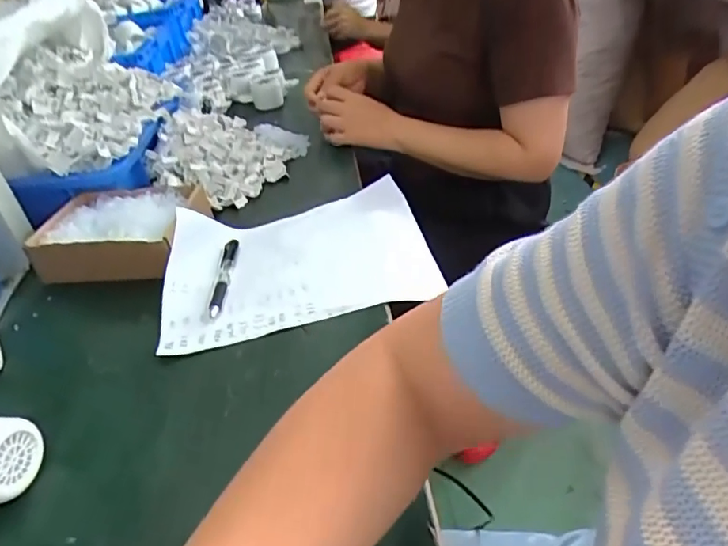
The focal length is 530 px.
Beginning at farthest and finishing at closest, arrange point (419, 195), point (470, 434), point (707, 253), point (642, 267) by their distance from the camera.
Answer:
point (419, 195)
point (470, 434)
point (642, 267)
point (707, 253)

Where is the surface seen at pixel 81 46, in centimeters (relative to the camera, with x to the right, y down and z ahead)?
(-46.7, -37.7, 92.4)

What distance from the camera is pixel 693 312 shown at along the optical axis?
17.3 cm

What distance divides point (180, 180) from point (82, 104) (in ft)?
0.553

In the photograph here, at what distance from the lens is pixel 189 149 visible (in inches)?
31.98

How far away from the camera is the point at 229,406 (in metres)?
0.455

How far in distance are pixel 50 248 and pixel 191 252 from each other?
0.482ft

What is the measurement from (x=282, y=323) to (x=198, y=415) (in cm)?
11.8

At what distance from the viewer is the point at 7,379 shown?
0.538 m

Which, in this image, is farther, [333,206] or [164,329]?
[333,206]

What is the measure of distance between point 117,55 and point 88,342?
78.1 cm

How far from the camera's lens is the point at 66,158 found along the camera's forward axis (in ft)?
2.351

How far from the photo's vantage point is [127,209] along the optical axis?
0.677 meters

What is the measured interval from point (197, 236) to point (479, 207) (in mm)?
495

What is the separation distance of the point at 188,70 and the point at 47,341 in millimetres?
879

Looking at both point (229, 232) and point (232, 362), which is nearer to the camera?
point (232, 362)

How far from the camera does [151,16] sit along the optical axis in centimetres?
161.9

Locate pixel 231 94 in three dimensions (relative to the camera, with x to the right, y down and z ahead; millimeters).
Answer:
(-266, -362, 1104)

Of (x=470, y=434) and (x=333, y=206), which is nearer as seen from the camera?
(x=470, y=434)

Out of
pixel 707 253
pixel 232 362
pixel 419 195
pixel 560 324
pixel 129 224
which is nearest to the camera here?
pixel 707 253

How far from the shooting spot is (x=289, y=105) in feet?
3.877

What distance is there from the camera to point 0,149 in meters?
0.708

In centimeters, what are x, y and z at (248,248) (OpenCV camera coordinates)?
(-13.8, -3.0, 65.3)
